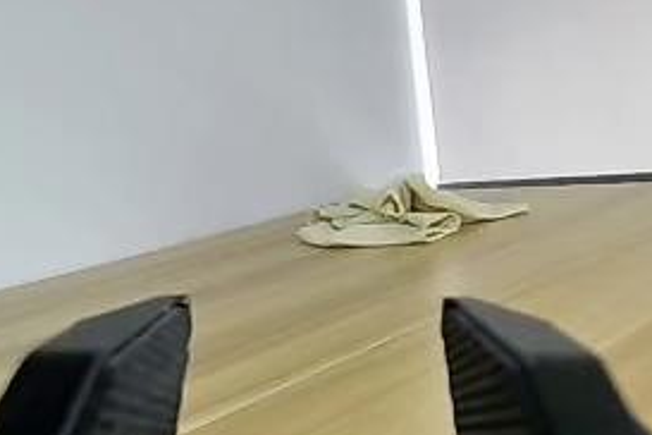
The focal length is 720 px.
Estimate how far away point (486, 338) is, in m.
0.080
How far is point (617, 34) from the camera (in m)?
0.862
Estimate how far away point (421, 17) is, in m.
1.015
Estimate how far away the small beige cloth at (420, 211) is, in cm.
80.2
